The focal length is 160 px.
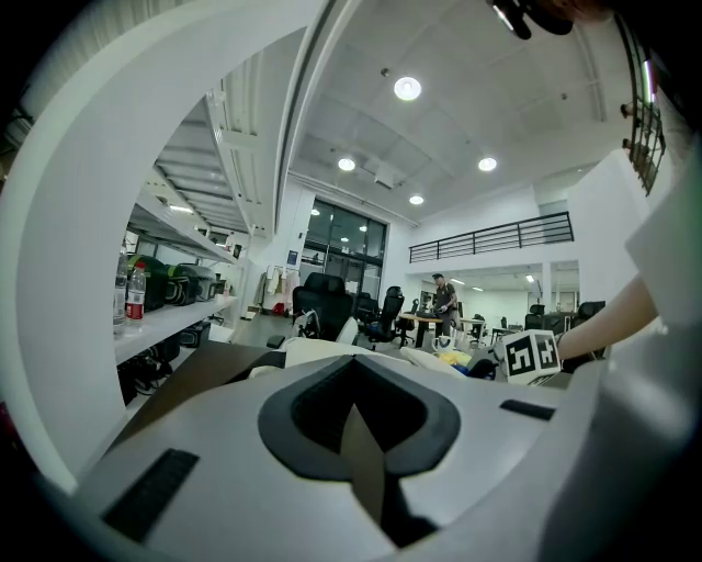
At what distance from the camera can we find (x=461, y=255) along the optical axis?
16.760 ft

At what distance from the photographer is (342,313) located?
139.3 cm

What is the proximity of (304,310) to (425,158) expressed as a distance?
19.715ft

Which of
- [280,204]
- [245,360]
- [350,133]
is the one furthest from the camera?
[350,133]

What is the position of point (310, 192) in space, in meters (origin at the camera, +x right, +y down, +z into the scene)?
(-1.485, -3.070, 5.642)

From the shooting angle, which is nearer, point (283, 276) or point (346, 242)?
point (283, 276)

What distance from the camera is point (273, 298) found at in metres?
4.927

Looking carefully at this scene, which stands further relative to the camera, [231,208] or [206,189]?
[231,208]

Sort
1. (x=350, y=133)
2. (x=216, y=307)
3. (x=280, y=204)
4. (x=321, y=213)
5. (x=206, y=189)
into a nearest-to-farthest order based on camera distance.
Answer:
1. (x=206, y=189)
2. (x=216, y=307)
3. (x=280, y=204)
4. (x=350, y=133)
5. (x=321, y=213)

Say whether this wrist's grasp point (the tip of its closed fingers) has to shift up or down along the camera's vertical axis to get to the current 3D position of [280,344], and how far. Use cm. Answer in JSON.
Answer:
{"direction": "down", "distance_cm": 36.9}

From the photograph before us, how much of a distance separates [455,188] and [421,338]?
18.571 ft

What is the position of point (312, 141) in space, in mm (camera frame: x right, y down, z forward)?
(-1313, -4527, 4570)

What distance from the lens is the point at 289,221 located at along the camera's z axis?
5279mm

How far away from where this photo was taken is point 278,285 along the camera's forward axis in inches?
194.06

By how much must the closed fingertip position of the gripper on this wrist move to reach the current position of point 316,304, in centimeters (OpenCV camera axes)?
(-29.7, 18.8, 123.4)

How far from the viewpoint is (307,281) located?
1.369 m

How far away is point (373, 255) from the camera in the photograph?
22.590ft

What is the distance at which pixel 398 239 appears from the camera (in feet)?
23.305

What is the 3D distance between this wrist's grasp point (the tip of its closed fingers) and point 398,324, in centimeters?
418.9

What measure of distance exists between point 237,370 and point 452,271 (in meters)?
6.348

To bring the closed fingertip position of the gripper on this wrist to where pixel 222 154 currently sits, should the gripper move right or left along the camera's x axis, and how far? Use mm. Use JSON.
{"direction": "left", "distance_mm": 651}

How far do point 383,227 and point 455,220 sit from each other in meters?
3.048

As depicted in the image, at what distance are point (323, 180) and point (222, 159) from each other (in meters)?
5.835

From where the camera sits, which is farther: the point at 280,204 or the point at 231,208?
the point at 280,204

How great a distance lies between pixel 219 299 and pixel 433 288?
7.180 metres

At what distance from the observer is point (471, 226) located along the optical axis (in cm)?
494.9

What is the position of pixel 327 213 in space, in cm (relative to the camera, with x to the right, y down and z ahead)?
(-92.1, -241.4, 614.5)
